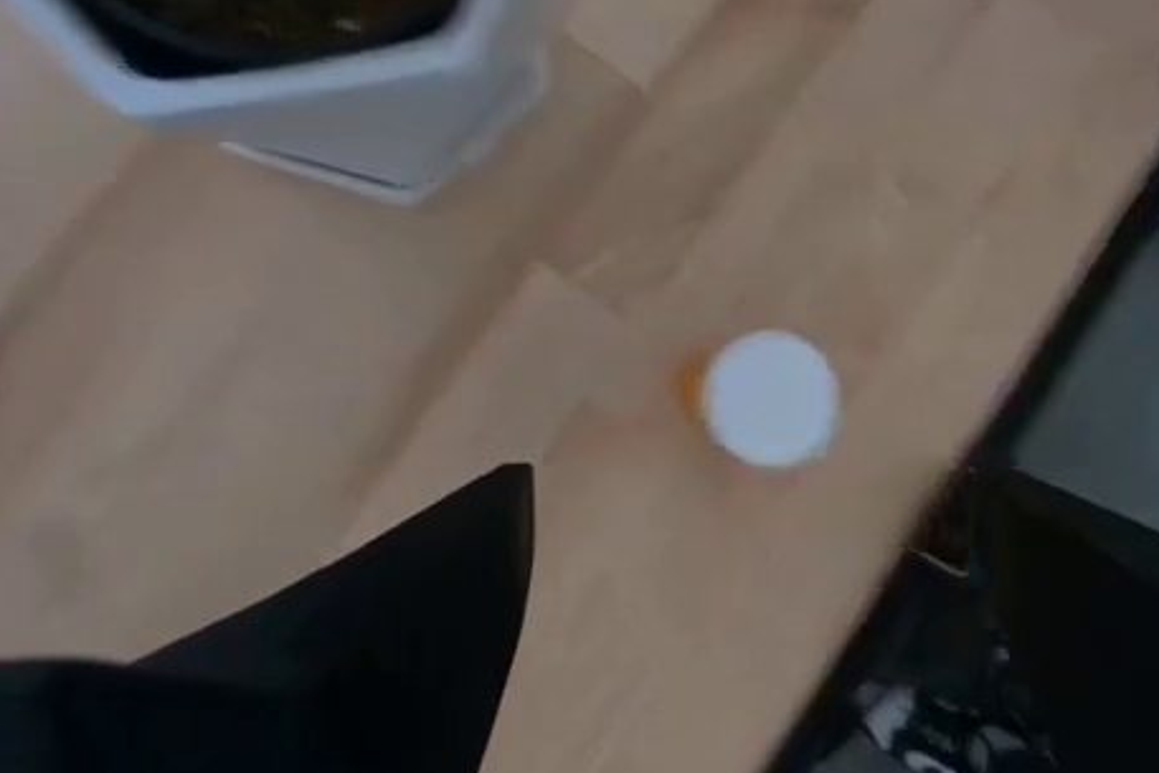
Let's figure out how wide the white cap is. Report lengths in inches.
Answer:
about 1.8 inches
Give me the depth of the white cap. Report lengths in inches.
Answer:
about 10.9 inches
